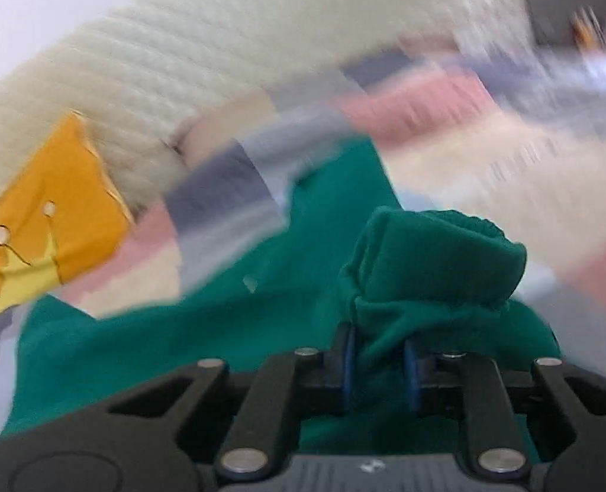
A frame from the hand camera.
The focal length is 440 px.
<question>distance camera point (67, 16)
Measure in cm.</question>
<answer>approximately 87.6 centimetres</answer>
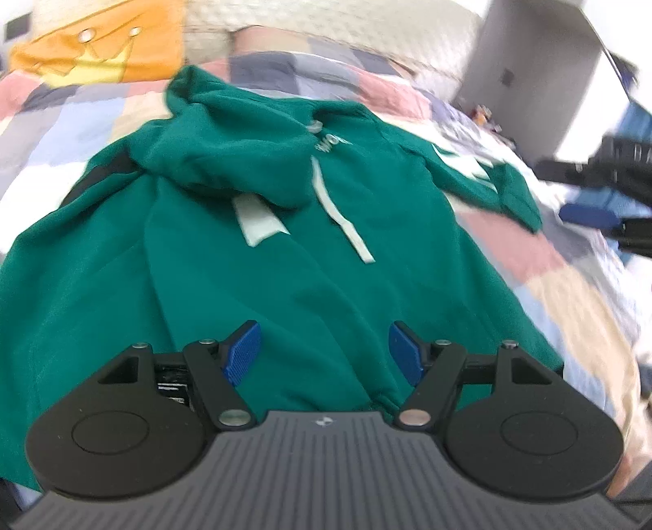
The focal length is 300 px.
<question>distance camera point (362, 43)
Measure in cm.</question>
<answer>approximately 89.6 centimetres</answer>
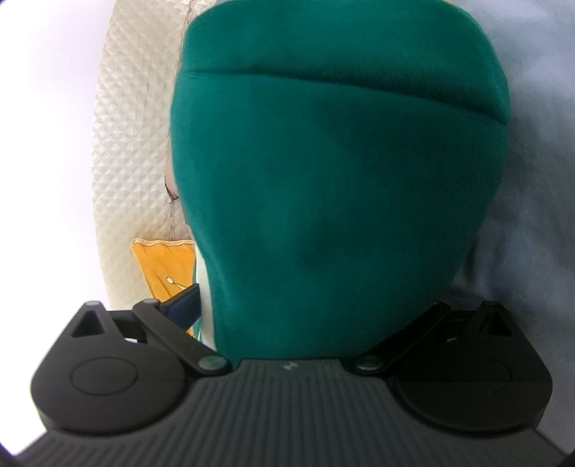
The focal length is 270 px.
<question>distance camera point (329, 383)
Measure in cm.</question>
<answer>approximately 4.9 centimetres</answer>
